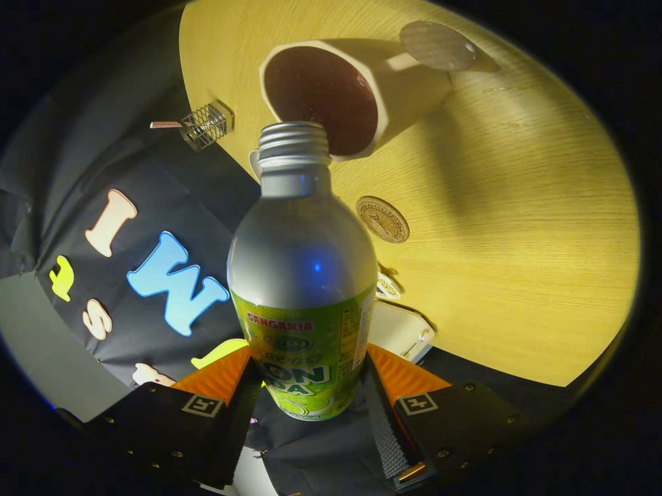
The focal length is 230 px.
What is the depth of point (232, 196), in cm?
67.4
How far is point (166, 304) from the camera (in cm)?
66.1
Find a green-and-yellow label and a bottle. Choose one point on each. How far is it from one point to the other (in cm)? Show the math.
Green-and-yellow label: at (306, 342), depth ≈ 8.4 cm
Bottle: at (303, 274), depth ≈ 7.4 cm
Gap in the image plane ≈ 3.2 cm
Depth gap = 8.4 − 7.4 = 1.0 cm
Total distance = √(gap in the image plane² + depth gap²) = √(3.2² + 1.0²) = 3.4 cm
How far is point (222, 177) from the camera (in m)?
0.660
